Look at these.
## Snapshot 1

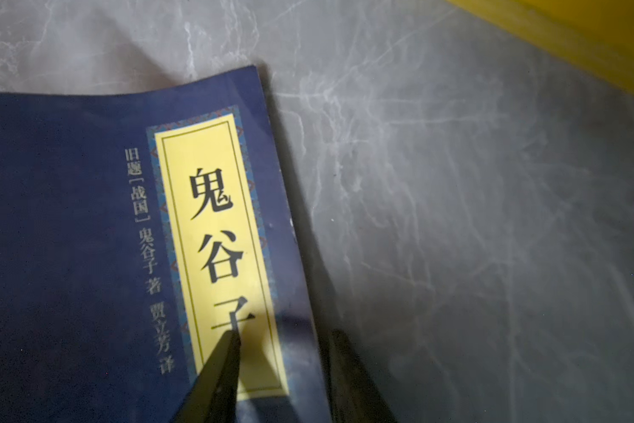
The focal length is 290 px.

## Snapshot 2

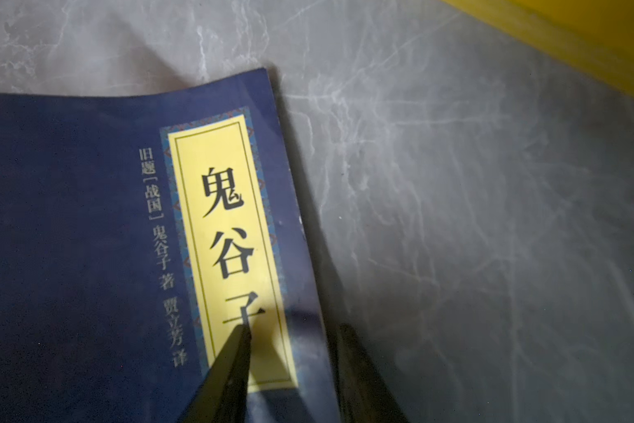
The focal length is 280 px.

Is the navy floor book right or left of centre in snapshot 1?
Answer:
left
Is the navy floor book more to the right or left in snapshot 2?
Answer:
left
